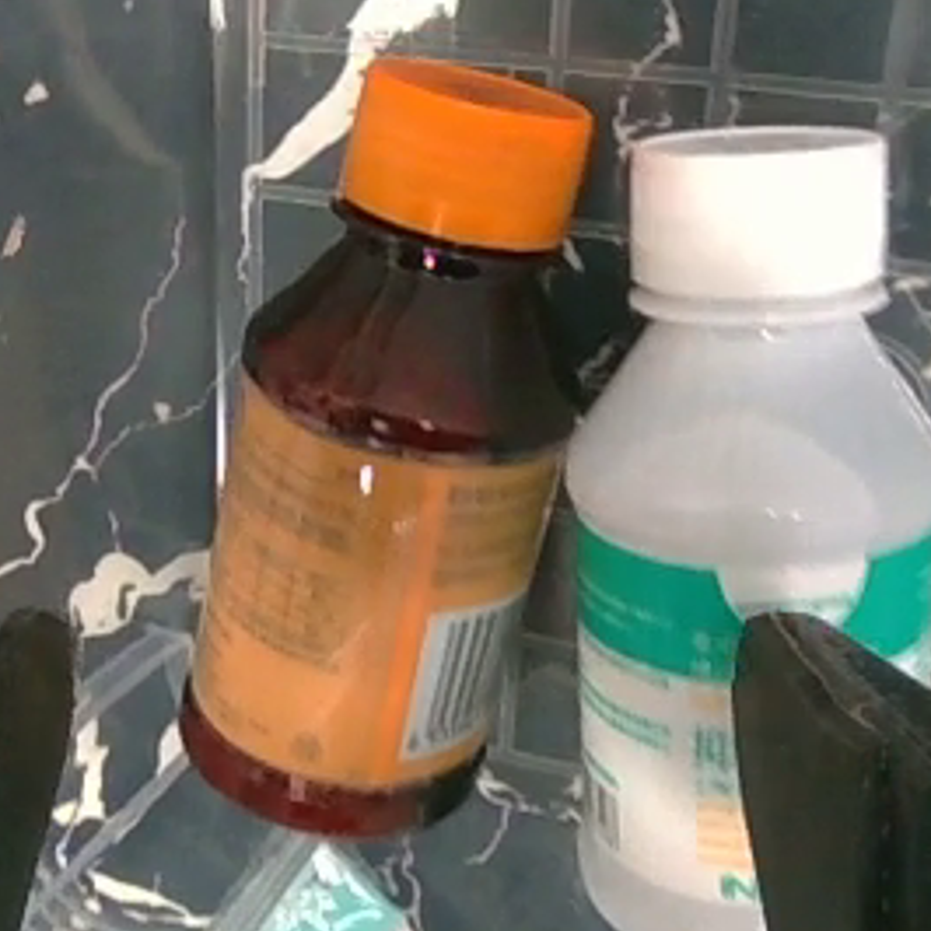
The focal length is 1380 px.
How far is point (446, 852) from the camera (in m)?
0.237
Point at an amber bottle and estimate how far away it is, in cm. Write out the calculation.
Location: (393, 449)
Endpoints: (318, 830), (471, 69)
Span in pixels = √((471 - 318)² + (830 - 69)²) = 776 px
Physical span ≈ 10.0 cm
Distance from the camera = focal length × physical span / span in pixels = 1380 × 10.0 / 776 = 17.8 cm
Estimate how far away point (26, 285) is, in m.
0.225
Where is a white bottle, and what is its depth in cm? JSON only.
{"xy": [754, 537], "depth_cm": 15.7}
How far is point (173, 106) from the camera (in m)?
0.207
